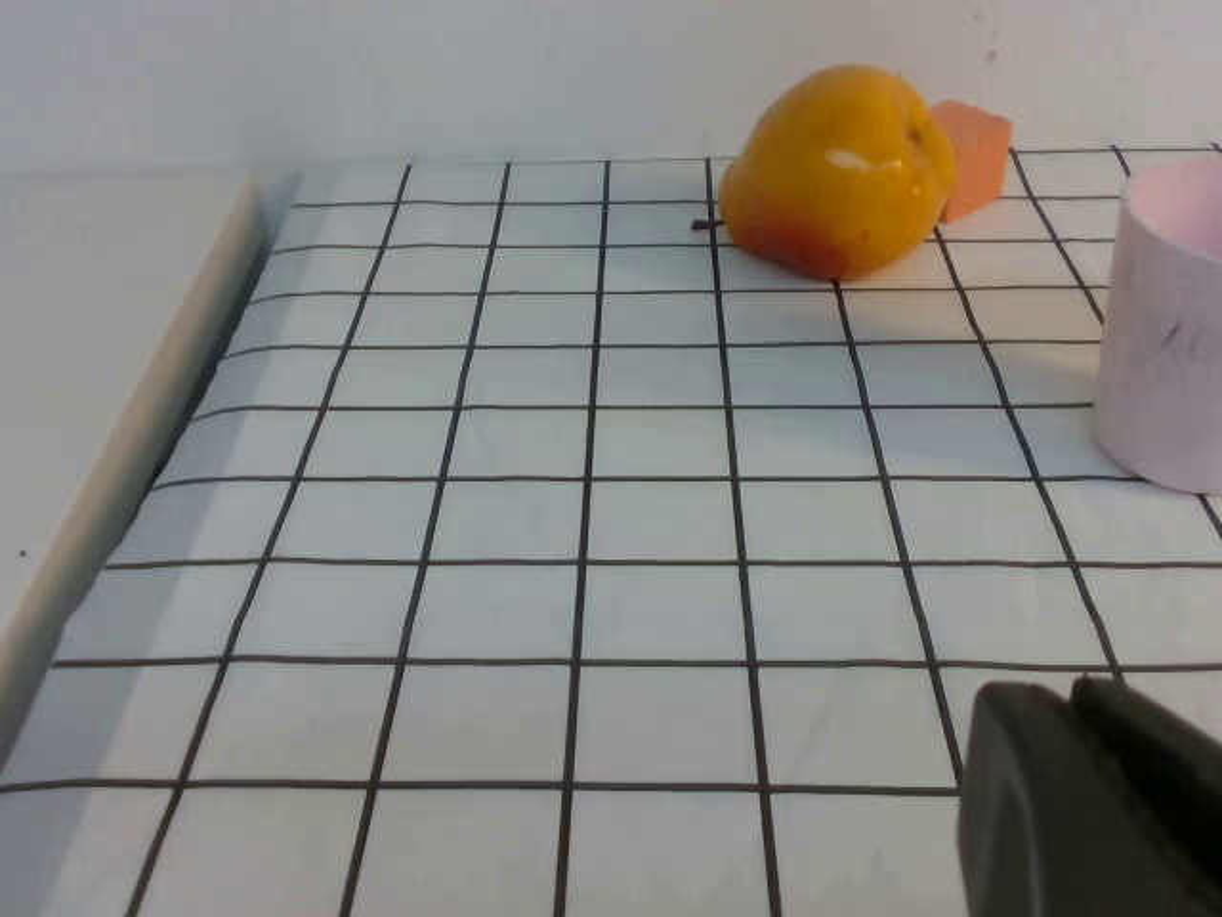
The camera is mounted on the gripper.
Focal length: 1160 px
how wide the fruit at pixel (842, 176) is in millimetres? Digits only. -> 80
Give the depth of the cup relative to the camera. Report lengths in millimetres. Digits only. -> 341
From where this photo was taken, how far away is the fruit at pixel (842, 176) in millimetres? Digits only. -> 434
